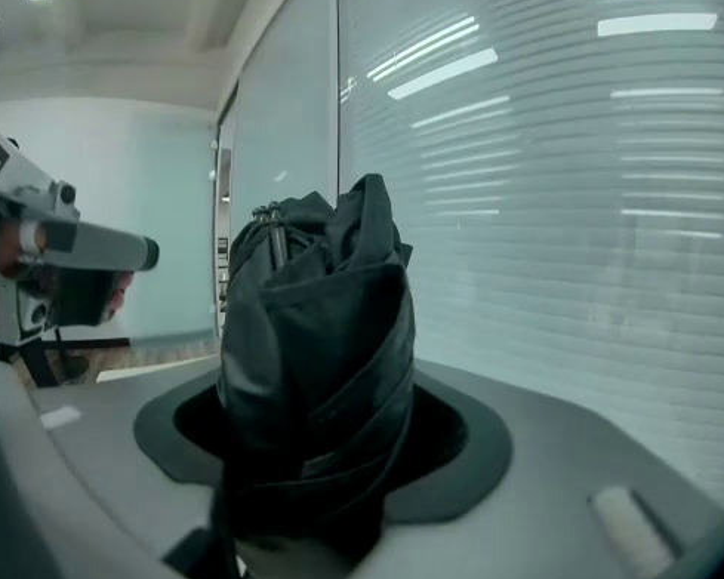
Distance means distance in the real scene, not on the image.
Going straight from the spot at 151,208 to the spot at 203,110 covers 4.3 feet.
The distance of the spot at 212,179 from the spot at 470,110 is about 9.0 feet.
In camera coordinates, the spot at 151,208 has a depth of 5.3 feet.
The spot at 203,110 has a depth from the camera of 5.5 feet.
